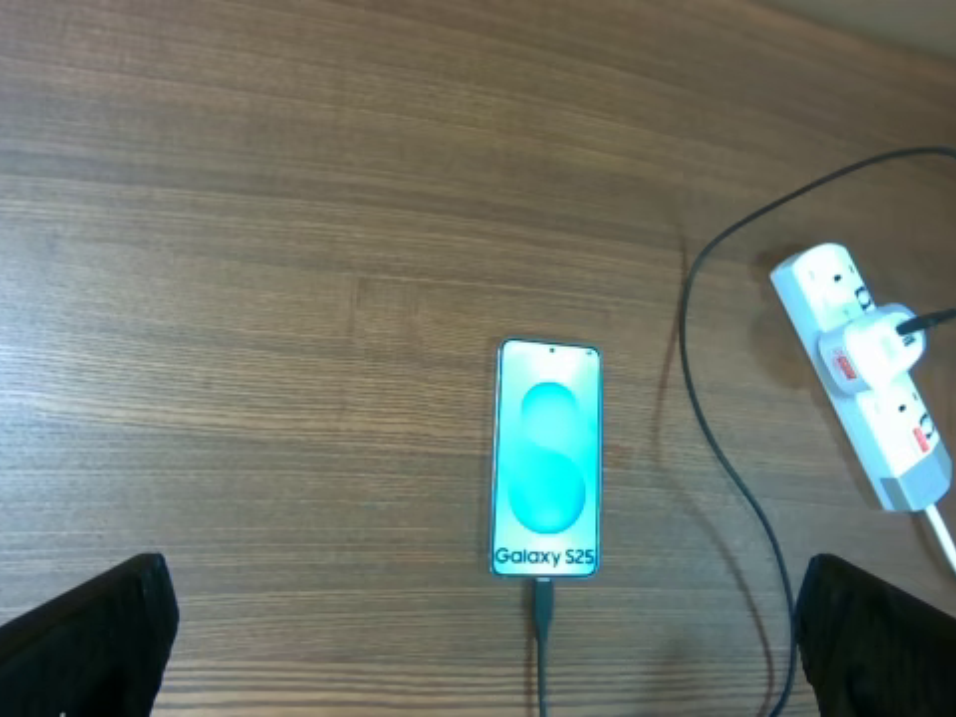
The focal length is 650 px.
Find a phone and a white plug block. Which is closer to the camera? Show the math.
Phone: pixel (546, 447), depth ≈ 40.8 cm
White plug block: pixel (817, 279), depth ≈ 47.3 cm
Compare the depths: 40.8 < 47.3
Closer: phone
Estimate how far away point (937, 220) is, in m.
0.558
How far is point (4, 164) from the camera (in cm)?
35.3
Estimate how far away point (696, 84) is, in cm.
50.4
